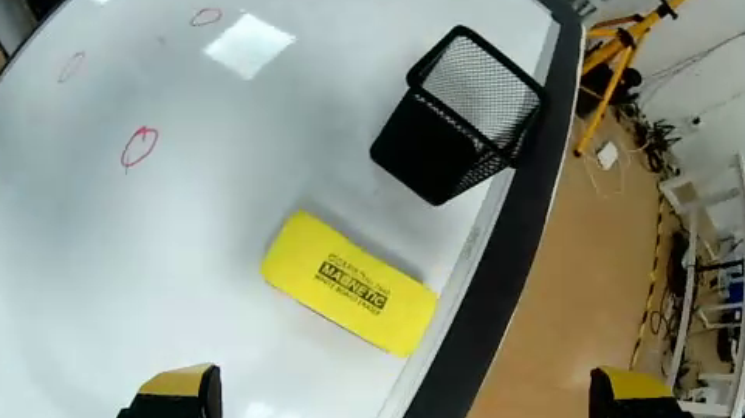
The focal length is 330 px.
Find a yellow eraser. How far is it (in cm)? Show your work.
Position in the image: (313, 263)
Edge pixels: (276, 240), (423, 332)
Span in pixels = sqrt((423 - 276)^2 + (332 - 240)^2) = 173 px
Physical span: about 10.8 cm
Distance = focal length * physical span / span in pixels = 330 * 10.8 / 173 = 20.6 cm
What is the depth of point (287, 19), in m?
0.246
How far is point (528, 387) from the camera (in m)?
1.154
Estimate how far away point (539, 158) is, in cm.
31.5
